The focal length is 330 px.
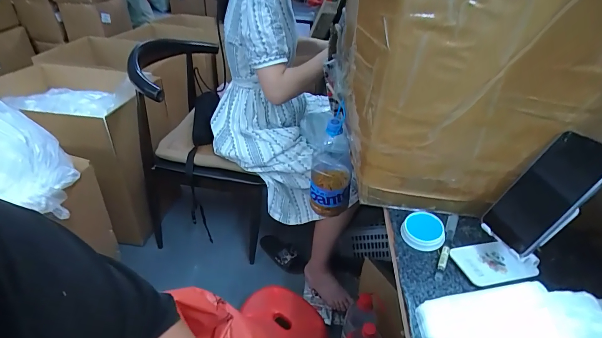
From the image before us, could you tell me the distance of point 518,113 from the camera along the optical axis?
1.448ft

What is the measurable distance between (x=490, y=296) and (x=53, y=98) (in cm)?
137.9

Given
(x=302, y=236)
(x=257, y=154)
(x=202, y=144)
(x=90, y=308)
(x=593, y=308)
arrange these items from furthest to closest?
(x=302, y=236), (x=202, y=144), (x=257, y=154), (x=593, y=308), (x=90, y=308)

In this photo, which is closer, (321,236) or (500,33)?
(500,33)

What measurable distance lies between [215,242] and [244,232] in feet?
0.37

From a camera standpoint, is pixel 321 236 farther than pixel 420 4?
Yes

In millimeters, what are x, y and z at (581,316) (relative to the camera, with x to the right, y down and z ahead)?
(321, 169, 378)

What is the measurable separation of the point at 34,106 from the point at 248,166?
73.6cm

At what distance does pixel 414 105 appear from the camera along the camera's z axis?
473mm

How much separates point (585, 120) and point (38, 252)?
1.941 feet

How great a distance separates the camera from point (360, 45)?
555 mm

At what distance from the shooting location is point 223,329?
692 mm

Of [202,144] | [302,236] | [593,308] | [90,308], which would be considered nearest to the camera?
[90,308]

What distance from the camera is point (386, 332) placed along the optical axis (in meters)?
0.89

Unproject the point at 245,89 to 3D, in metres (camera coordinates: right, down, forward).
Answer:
(-0.169, -0.243, 1.011)

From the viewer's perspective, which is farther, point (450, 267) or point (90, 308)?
point (450, 267)

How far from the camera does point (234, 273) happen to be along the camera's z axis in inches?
49.77

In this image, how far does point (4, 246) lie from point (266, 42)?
70.2cm

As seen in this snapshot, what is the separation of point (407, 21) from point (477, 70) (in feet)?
0.38

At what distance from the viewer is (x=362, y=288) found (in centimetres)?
91.5

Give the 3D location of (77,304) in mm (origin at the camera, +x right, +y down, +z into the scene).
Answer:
(-166, 101, 245)

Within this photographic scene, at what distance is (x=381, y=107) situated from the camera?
48.0 cm

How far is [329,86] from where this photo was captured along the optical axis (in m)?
0.67
